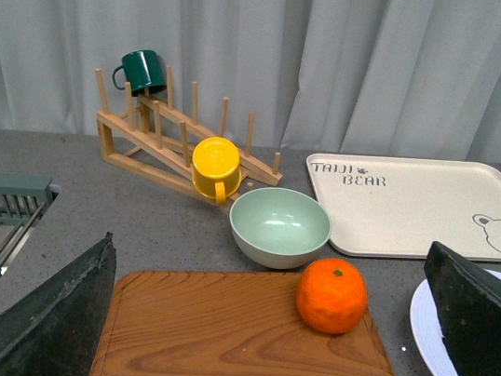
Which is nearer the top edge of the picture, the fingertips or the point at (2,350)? The fingertips are closer to the top edge than the point at (2,350).
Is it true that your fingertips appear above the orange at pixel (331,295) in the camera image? Yes.
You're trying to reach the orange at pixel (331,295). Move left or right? Measured against the claw, the orange at pixel (331,295) lies right.
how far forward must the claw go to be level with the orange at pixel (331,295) Along the tool axis, the orange at pixel (331,295) sits beyond the tool tip by 189 millimeters.
